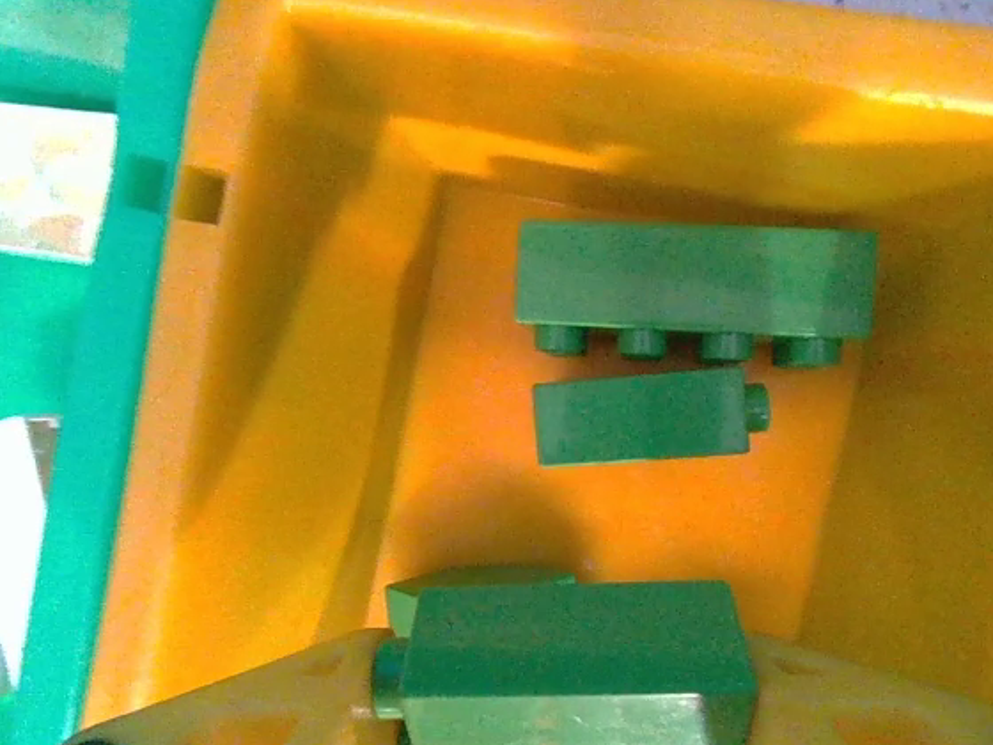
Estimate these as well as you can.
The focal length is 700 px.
Right or left: which direction should I push the green lego at (x=694, y=412) to close its gap with the photo's centre line?
(A) right
(B) left
(B)
For someone standing in front of the camera and facing it, is the green lego at (x=694, y=412) to their right or left?
(A) right
(B) left
(B)
To set a sponge in the same half of the image as the part of the orange-yellow bin at (x=336, y=433), should the robot put it in the left or right half?
(A) left
(B) right
(A)
